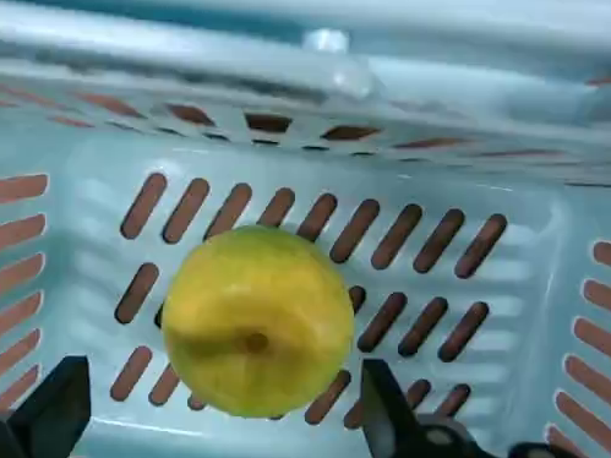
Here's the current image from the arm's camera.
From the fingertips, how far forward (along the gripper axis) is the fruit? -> 2.5cm along the approach axis.
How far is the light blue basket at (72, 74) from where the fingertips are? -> Looks like 10.9cm.
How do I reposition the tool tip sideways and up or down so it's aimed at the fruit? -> Roughly 1.0cm to the right and 0.6cm up.
